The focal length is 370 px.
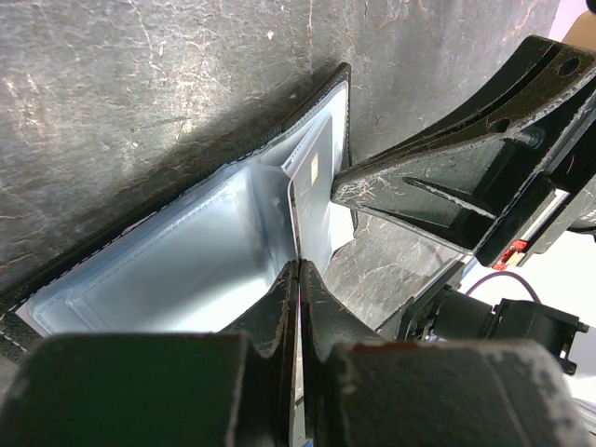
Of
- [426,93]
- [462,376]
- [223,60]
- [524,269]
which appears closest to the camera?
[462,376]

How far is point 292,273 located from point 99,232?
0.06 metres

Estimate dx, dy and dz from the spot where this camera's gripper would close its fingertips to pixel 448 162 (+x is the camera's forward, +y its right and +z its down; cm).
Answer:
(2.3, 7.1, -4.9)

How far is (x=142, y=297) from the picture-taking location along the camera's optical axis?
0.381 ft

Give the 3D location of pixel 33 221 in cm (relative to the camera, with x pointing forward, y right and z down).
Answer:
(9.1, -6.8, -0.1)

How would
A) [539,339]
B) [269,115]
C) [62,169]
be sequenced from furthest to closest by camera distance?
1. [539,339]
2. [269,115]
3. [62,169]

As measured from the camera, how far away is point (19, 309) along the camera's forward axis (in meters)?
0.09

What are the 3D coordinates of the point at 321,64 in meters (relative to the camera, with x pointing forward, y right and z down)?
(0.158, 0.008, -0.070)

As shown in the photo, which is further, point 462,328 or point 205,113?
point 462,328

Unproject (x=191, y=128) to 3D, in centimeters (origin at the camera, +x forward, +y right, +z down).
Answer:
(11.8, -3.6, -3.1)

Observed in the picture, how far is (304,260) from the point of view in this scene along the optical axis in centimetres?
15.0

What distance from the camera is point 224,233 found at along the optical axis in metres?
0.14

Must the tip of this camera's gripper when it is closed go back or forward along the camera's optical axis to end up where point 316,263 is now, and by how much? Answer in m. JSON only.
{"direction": "forward", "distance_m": 0.035}

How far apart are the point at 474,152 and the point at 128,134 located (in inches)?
5.76

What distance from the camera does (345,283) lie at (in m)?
0.25

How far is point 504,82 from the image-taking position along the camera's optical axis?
17.4 centimetres

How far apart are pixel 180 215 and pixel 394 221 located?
0.364ft

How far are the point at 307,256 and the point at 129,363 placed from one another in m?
0.14

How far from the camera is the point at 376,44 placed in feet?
0.61

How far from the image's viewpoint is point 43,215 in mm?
92

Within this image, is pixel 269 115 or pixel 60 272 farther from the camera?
pixel 269 115

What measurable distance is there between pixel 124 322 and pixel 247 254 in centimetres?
5.1

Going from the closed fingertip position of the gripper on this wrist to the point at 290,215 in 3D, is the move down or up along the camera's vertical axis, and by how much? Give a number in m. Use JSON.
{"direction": "up", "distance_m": 0.023}

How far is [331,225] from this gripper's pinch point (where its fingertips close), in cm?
4.9

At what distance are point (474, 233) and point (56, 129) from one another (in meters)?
0.18

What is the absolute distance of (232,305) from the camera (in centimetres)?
15.2

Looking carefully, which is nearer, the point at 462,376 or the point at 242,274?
the point at 462,376
